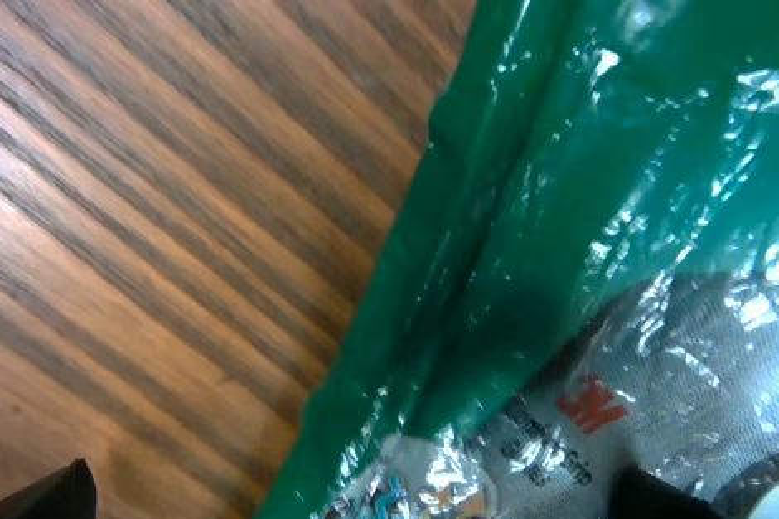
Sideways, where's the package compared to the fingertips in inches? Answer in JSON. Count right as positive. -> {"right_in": 1.7}
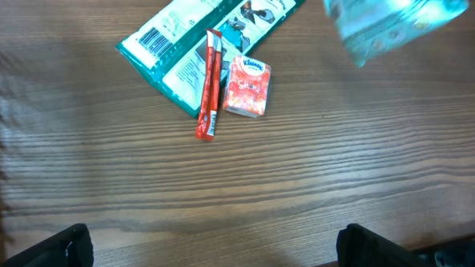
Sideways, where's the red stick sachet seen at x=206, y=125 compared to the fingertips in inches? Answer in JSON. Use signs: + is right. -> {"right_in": -0.6}
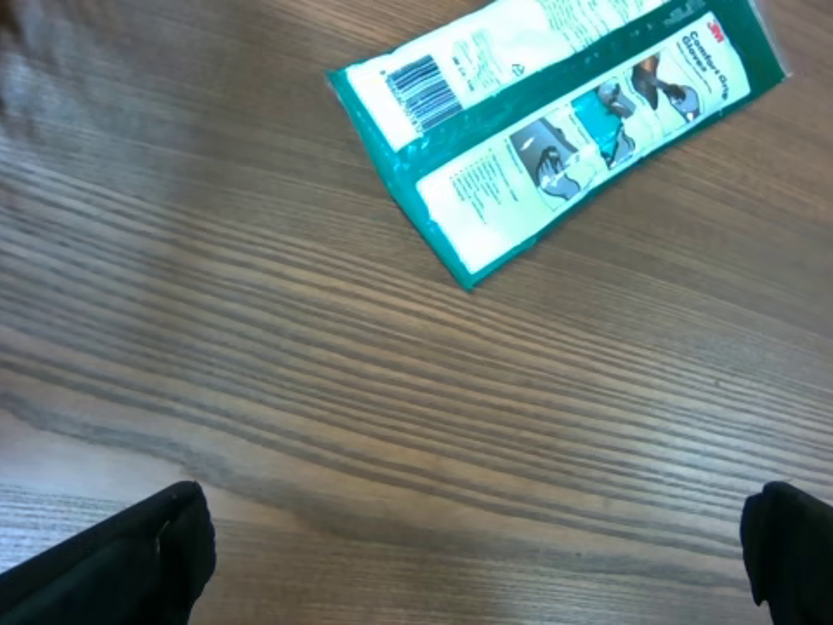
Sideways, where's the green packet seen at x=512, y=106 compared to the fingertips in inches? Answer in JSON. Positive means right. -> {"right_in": 0.6}
